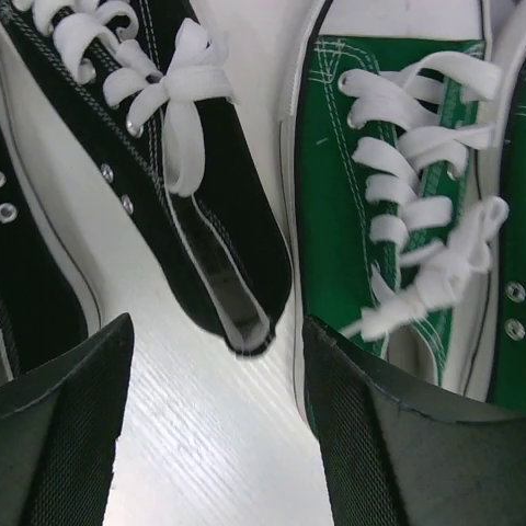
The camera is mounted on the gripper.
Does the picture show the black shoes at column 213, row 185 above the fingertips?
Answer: Yes.
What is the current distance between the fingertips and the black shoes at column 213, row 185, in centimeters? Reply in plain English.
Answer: 6.0 centimeters in a straight line.
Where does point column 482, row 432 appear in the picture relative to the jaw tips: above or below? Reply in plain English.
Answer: Point column 482, row 432 appears below the jaw tips in the picture.
